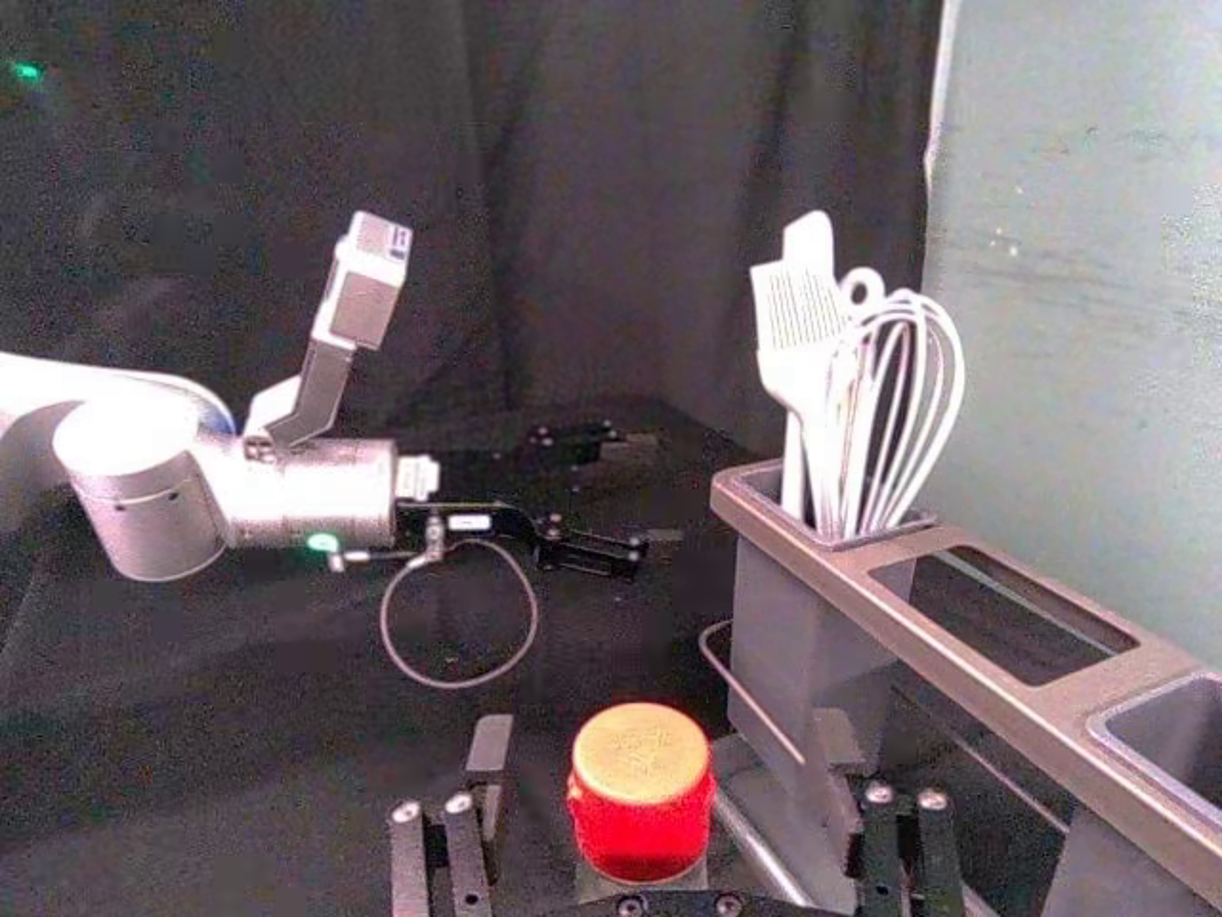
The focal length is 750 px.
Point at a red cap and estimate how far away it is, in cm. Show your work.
Location: (642, 795)
Endpoints: (566, 793), (715, 793)
Apparent span = 715 - 566 = 149 px
Actual span: about 3.1 cm
Distance = focal length * actual span / apparent span = 750 * 3.1 / 149 = 15.6 cm
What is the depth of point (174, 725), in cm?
39.4
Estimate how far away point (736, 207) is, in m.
0.85
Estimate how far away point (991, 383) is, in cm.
83.2
